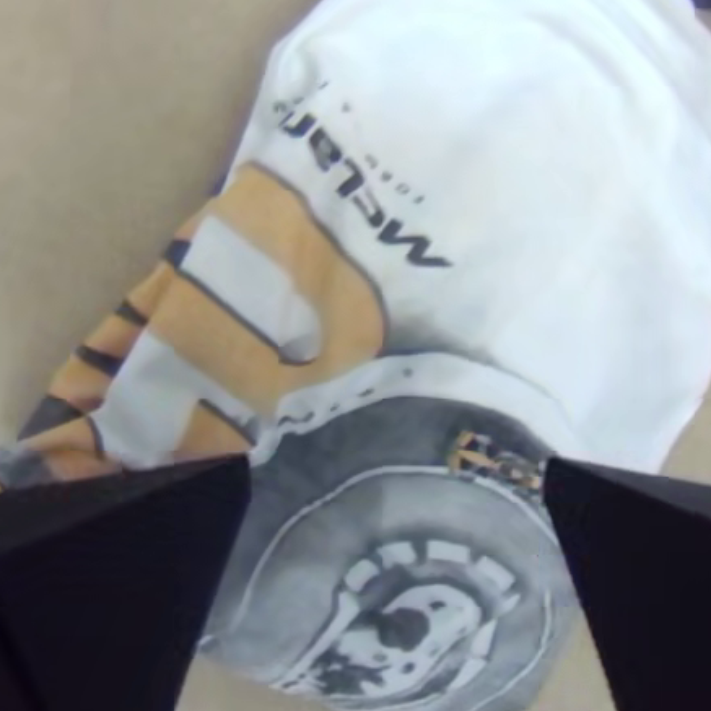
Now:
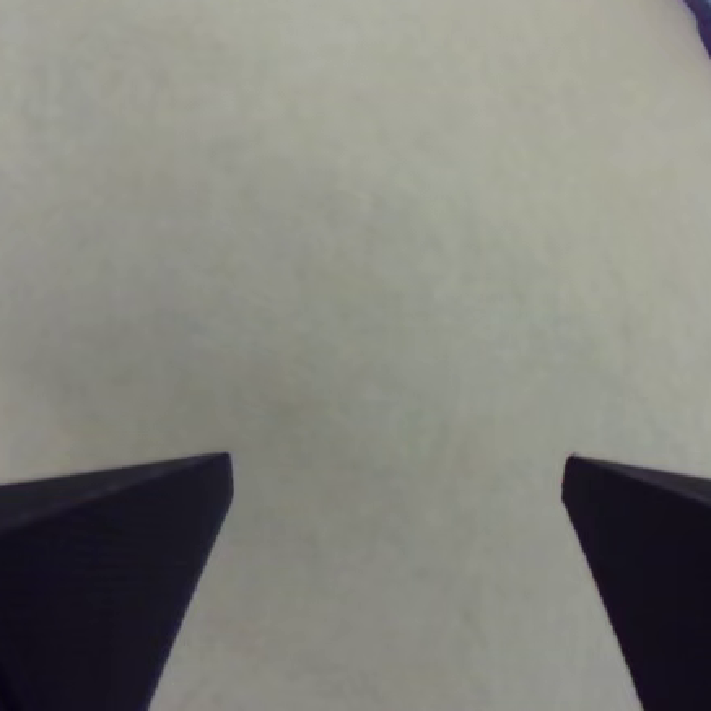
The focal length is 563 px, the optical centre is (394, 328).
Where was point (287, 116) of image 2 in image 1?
hidden
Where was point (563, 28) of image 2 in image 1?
hidden
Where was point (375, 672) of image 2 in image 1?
out of view
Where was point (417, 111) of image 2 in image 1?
hidden
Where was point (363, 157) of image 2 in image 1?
hidden
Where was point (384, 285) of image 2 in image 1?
out of view
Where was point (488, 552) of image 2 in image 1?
out of view
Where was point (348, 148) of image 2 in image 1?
hidden
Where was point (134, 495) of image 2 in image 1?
on the gripper
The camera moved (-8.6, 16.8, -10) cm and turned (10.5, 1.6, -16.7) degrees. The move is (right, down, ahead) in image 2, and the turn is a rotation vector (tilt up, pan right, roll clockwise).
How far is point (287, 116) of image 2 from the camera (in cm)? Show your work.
Same point in image 1: hidden, so can't triangulate
Depth ≈ 22.6 cm
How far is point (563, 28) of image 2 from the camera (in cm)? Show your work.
Same point in image 1: hidden, so can't triangulate
Depth ≈ 34.4 cm
